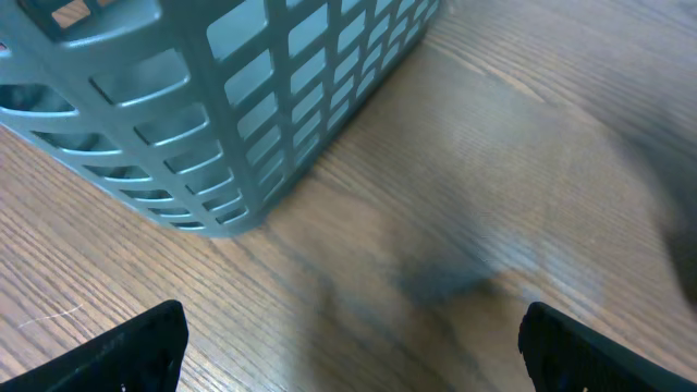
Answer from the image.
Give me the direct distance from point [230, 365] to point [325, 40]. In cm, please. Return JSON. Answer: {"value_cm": 18.9}
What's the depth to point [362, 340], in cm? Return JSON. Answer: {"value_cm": 22.0}
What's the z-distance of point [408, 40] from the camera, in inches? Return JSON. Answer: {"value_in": 11.6}
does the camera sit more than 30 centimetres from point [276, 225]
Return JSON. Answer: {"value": false}
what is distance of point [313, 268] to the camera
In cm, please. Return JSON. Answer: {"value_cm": 23.9}
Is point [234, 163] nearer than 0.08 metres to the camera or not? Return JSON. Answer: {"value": false}
